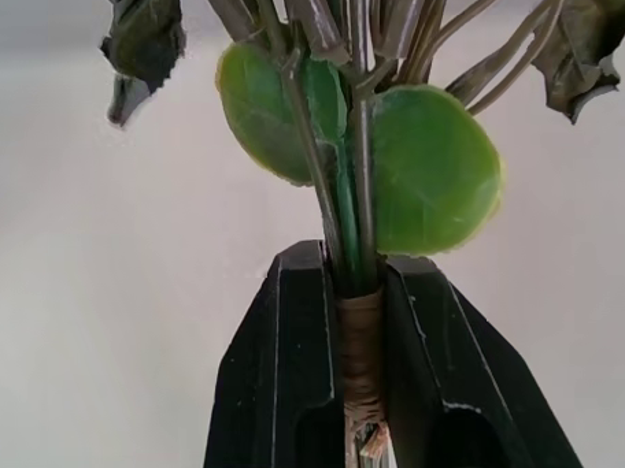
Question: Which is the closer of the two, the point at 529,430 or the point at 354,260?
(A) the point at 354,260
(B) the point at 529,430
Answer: B

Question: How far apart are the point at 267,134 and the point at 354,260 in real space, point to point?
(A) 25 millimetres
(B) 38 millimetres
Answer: A

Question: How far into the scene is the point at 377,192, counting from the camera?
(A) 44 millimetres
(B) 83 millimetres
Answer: B

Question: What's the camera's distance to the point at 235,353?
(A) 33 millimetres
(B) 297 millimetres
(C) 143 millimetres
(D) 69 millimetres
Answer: D

